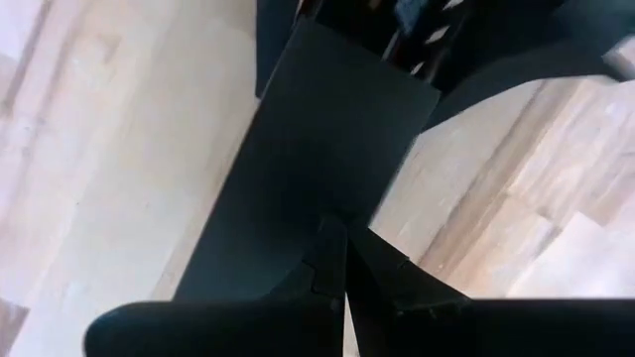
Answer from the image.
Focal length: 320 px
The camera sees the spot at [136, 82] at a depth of 13.5 cm.
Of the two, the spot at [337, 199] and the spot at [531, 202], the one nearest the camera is the spot at [337, 199].
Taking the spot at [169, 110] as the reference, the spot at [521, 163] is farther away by 2.6 cm.
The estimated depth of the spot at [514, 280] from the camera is 17.9 cm.
